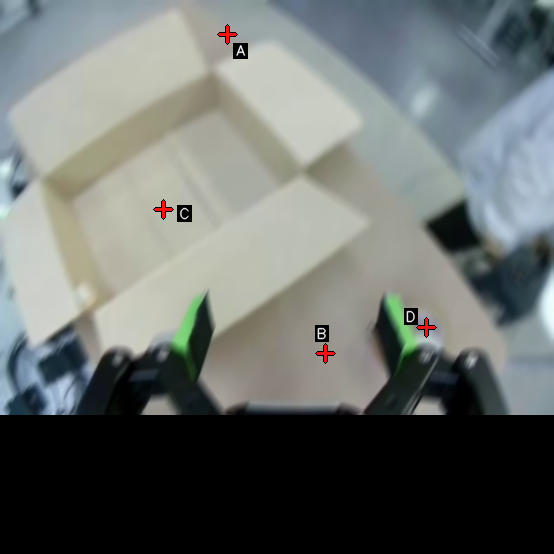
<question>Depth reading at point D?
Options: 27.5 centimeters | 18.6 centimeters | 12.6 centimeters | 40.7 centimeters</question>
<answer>40.7 centimeters</answer>
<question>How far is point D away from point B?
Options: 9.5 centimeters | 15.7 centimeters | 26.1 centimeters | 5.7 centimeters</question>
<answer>15.7 centimeters</answer>
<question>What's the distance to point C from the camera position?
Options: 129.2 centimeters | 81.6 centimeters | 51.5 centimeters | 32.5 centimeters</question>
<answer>51.5 centimeters</answer>
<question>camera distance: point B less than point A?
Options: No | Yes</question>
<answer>Yes</answer>
